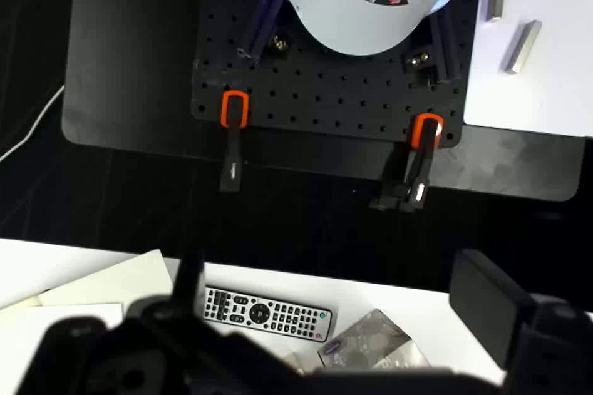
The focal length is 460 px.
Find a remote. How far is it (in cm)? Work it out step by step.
Pixel: (277, 316)
Opposite edges: (263, 330), (269, 298)
Span in pixels = √((269 - 263)² + (330 - 298)²) = 33 px
Real span ≈ 4.9 cm
Distance from the camera = focal length × real span / span in pixels = 460 × 4.9 / 33 = 68.3 cm
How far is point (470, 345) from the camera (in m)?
0.689
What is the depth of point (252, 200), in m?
1.444
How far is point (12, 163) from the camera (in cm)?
141.6
